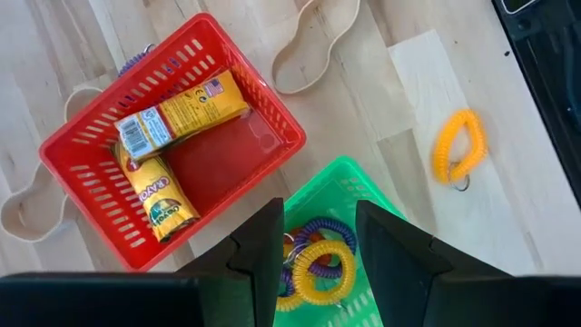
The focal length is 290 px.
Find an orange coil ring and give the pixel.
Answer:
(458, 144)

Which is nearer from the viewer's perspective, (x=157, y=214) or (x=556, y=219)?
(x=157, y=214)

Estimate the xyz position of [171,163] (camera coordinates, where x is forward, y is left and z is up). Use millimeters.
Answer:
(250, 104, 2)

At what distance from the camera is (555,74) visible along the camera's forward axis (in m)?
0.235

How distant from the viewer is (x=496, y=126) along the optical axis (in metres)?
0.242

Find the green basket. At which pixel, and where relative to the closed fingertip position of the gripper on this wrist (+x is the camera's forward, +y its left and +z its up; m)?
[345, 196], offset (0.135, -0.034, -0.007)

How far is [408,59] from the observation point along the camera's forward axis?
9.63 inches

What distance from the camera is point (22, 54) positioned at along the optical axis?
25.7 cm

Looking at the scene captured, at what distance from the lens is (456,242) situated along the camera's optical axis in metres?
0.244

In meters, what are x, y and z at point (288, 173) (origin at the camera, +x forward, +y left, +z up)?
(0.250, 0.004, -0.006)

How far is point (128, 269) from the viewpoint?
0.645 feet

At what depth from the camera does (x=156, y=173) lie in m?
0.218

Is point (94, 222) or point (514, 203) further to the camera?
point (514, 203)

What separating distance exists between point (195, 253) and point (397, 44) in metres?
0.248

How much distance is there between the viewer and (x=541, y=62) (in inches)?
9.31

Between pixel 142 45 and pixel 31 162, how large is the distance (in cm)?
14.4

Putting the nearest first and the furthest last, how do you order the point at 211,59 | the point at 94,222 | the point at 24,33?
the point at 94,222
the point at 211,59
the point at 24,33

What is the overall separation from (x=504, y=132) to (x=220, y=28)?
0.237 meters

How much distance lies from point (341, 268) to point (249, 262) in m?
0.177
